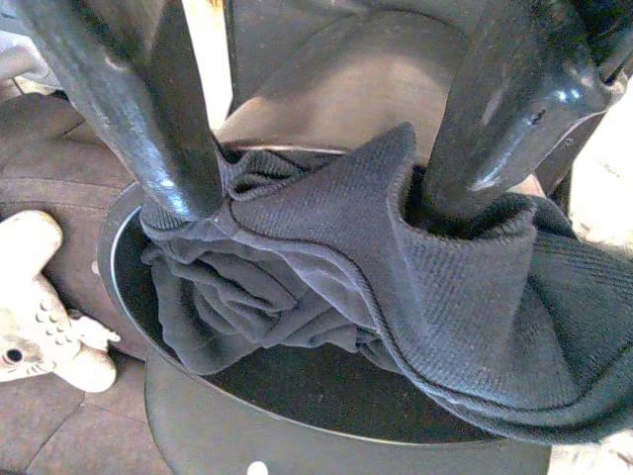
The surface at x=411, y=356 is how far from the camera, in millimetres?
The camera is 89 mm from the surface at x=411, y=356.
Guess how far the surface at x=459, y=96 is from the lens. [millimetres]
The depth is 74 mm.
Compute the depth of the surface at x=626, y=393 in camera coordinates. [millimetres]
The surface at x=626, y=393 sits about 85 mm away.
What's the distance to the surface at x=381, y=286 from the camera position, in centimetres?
Its depth is about 9 cm.
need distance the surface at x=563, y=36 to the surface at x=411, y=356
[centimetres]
Around 7 cm.
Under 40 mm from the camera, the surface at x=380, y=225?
no
